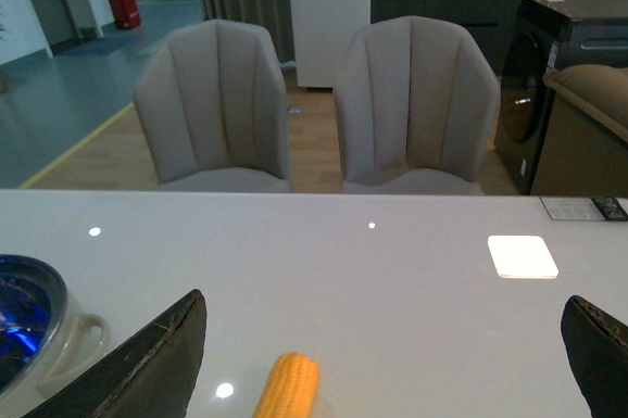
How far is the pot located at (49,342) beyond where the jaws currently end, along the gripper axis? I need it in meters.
0.176 meters along the approach axis.
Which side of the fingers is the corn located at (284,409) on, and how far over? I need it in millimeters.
66 millimeters left to line up with the corn located at (284,409).
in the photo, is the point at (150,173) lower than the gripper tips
No.
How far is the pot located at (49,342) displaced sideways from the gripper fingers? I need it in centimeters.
25.5 centimeters left.
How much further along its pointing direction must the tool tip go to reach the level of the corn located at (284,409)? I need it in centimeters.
16.9 centimeters forward.
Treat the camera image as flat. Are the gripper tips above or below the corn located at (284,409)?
In the camera image, the gripper tips are above the corn located at (284,409).
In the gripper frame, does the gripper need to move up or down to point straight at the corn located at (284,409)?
To aim directly at the corn located at (284,409), the end effector must shift, in its own frame, down.
